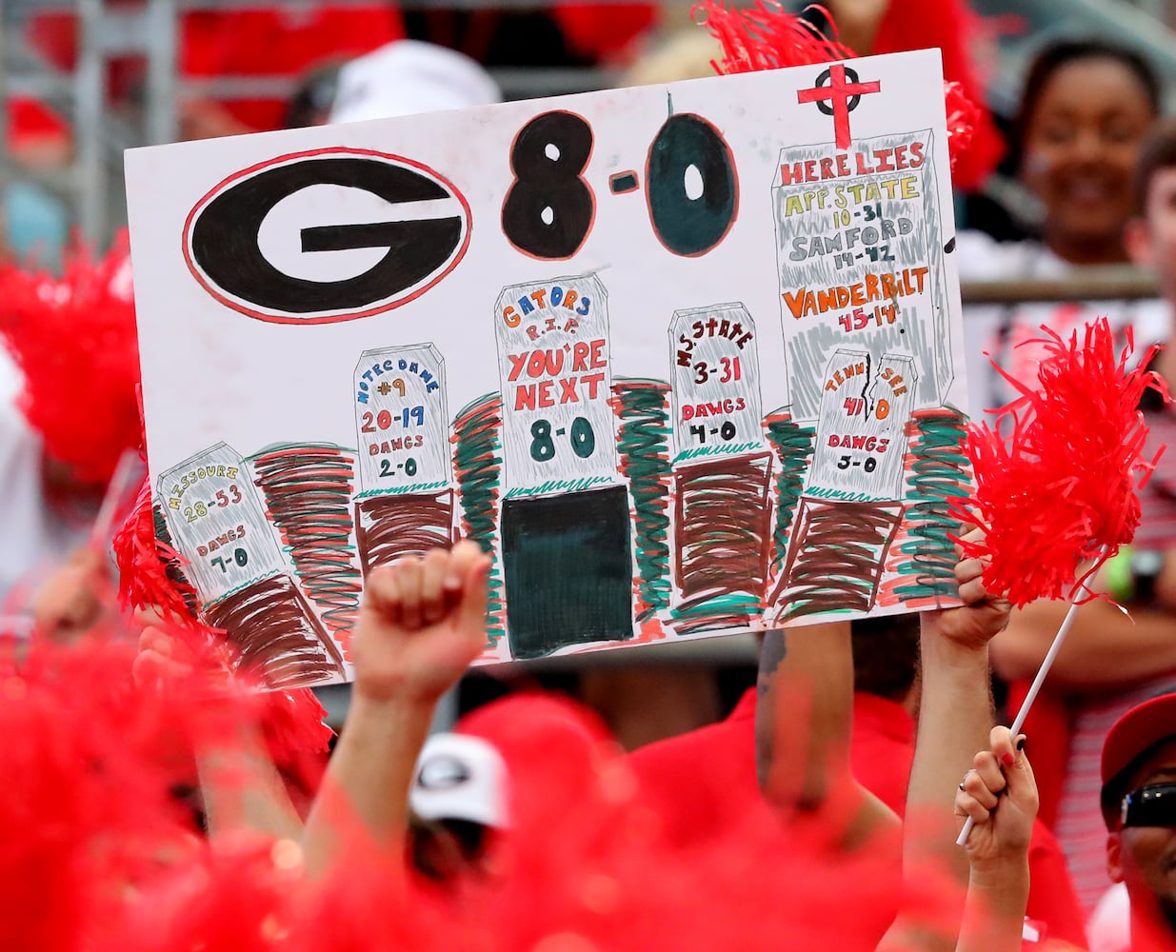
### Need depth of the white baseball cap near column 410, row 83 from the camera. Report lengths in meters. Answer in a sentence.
The estimated depth of the white baseball cap near column 410, row 83 from the camera is 3.675 meters.

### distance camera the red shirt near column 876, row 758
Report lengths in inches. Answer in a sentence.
The range from the camera to the red shirt near column 876, row 758 is 99.5 inches.

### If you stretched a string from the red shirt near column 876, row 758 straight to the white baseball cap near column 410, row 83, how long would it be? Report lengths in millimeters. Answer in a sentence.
Going straight from the red shirt near column 876, row 758 to the white baseball cap near column 410, row 83 covers 1473 millimeters.

